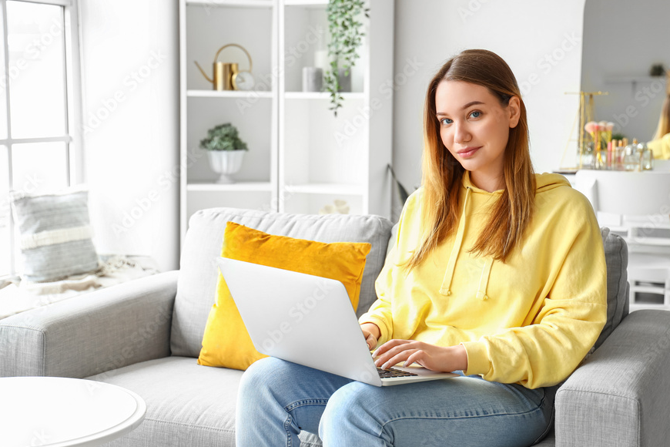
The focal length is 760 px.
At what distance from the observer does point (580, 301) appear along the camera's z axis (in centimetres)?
149

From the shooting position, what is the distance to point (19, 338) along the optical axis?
185cm

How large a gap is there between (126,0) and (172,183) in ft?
2.74

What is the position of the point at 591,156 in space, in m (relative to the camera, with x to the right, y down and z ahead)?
(1.31, -0.34, 3.90)

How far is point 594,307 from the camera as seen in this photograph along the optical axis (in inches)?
58.3

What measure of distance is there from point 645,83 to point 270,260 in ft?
9.54

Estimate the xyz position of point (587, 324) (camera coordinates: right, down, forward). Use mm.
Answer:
(484, 193, 1464)

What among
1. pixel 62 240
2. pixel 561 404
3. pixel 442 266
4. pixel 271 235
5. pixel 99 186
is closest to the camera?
pixel 561 404

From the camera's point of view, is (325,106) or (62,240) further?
(325,106)

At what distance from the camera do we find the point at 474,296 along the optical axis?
5.17 ft

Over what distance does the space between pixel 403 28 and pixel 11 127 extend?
2.02 metres

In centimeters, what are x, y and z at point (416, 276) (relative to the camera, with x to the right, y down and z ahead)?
(18, 12, 167)

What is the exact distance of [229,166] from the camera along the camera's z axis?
3636 millimetres

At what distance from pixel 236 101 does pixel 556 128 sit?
1614 millimetres

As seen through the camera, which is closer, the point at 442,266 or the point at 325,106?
the point at 442,266

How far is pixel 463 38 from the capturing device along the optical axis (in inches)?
153

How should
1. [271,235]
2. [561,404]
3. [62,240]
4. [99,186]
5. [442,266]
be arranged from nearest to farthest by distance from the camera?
[561,404], [442,266], [271,235], [62,240], [99,186]

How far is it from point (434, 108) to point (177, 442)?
37.4 inches

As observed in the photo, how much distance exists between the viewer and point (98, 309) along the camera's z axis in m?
2.03

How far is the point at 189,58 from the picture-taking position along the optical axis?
3.72 metres

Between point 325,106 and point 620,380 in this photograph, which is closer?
point 620,380

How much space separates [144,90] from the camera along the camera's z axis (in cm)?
341

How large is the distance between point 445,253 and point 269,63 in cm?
237
